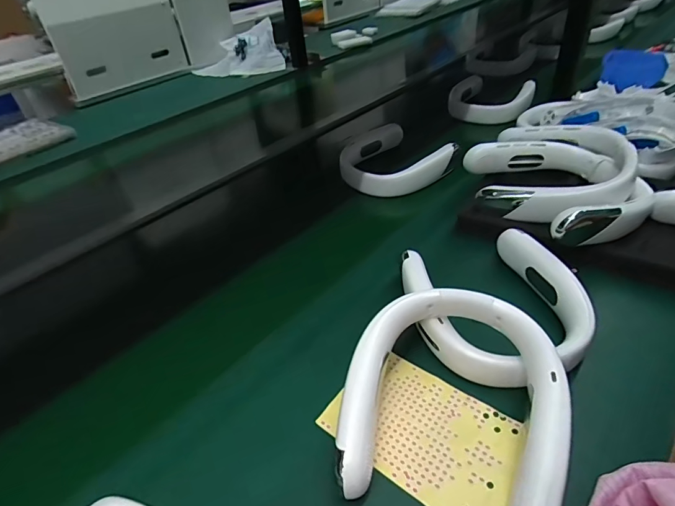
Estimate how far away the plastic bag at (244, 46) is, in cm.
150.5
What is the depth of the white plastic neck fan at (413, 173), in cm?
80.3
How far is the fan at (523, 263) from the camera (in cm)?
46.4
